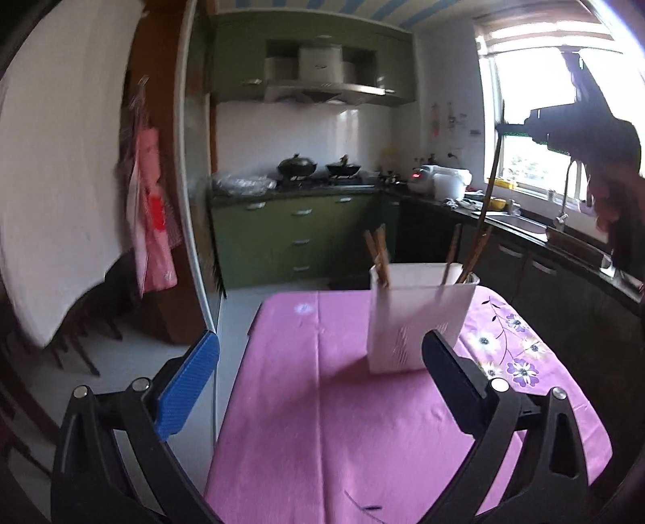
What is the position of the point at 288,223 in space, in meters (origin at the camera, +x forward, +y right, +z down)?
(1.778, -0.233, -0.293)

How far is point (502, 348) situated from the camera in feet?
1.16

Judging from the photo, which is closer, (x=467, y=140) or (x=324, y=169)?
(x=467, y=140)

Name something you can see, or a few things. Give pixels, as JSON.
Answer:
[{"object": "bright window", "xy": [534, 80]}]

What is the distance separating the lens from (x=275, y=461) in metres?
0.22

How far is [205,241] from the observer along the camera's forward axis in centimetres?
146.1

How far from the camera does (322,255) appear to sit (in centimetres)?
195.3

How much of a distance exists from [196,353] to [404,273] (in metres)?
0.30

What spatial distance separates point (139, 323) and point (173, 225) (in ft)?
3.46

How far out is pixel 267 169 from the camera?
80.97 inches

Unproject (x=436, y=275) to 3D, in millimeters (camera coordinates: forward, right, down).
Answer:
(332, 169, 17)

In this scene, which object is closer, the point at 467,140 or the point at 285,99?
the point at 467,140

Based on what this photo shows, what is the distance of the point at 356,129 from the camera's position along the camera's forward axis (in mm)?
2144

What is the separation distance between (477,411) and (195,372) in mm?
106

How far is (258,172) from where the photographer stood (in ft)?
6.70

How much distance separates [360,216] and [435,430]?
1.76 meters

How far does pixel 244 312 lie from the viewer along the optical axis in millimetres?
1705

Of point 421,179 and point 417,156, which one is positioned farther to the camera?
point 417,156
